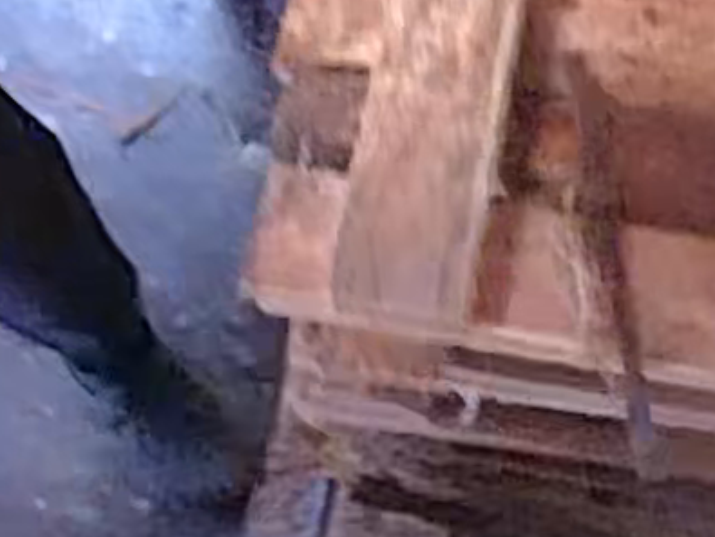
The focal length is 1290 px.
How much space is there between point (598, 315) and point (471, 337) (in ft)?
0.206

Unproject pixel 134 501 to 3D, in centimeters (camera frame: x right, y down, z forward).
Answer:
(-17.5, 18.3, 106.6)

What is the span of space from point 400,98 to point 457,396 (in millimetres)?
189

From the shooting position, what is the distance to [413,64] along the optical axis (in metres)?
0.613

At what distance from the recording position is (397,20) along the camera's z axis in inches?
24.45

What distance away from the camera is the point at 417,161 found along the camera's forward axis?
0.594 meters

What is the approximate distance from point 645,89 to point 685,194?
59 millimetres

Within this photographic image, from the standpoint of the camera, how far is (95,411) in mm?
1135

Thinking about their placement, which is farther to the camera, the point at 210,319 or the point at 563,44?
the point at 210,319

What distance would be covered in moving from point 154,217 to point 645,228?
67.5 centimetres

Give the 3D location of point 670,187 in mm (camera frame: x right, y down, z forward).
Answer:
(151, -39, 611)

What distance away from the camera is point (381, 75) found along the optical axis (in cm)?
61.3

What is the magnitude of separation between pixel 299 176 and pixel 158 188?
0.577m

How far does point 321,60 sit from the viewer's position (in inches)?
26.02

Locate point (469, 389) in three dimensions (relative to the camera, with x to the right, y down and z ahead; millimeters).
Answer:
(61, 65, 698)

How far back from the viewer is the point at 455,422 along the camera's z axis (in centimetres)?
70.9

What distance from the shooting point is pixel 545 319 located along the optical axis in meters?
0.603

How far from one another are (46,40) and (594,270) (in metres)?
0.794

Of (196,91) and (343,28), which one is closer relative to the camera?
(343,28)

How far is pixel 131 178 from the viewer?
47.40 inches
